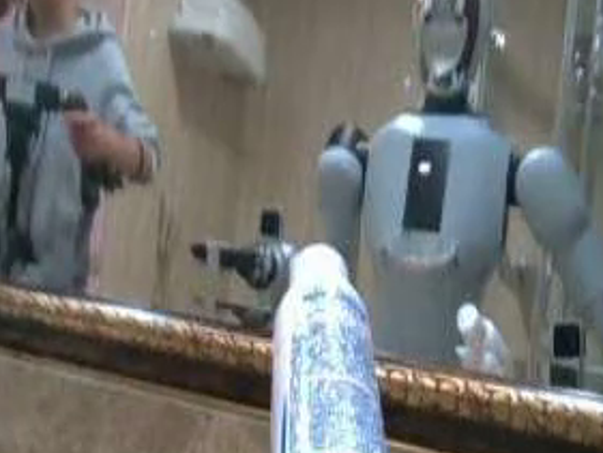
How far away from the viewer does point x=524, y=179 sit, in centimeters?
~129 cm
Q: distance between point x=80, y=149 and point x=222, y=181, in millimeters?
~1260 mm
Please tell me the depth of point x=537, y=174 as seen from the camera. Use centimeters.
~128 cm
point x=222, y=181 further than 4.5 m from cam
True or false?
false
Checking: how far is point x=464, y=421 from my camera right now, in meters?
~0.52 m
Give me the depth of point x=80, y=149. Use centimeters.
~171 cm
